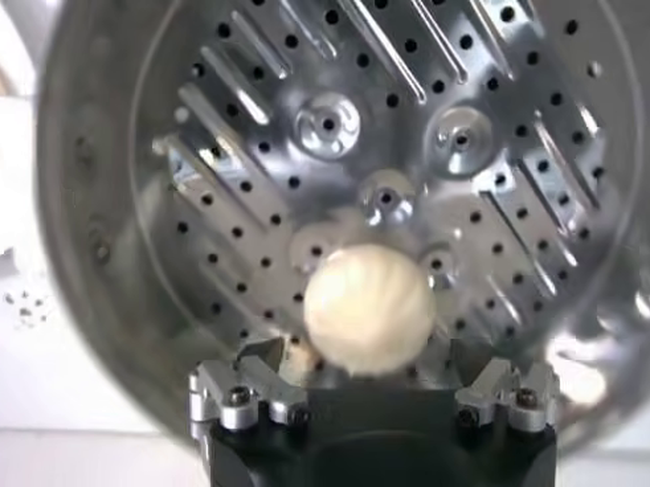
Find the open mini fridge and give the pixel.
Not in this picture
